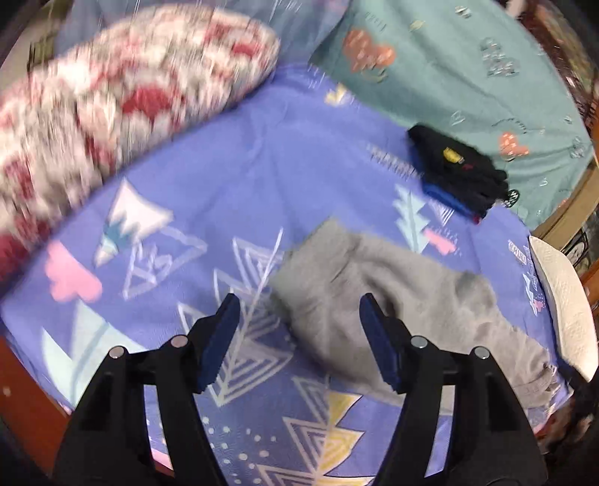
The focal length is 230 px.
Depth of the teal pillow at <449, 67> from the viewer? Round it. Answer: Its depth is about 0.42 m.
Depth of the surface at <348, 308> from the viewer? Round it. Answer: Its depth is about 0.17 m.
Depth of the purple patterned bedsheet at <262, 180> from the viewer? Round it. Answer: Its depth is about 0.32 m.
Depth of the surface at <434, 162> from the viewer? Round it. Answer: Its depth is about 0.40 m.
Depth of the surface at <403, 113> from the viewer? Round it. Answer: Its depth is about 0.58 m.
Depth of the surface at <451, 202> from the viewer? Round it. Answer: Its depth is about 0.45 m.
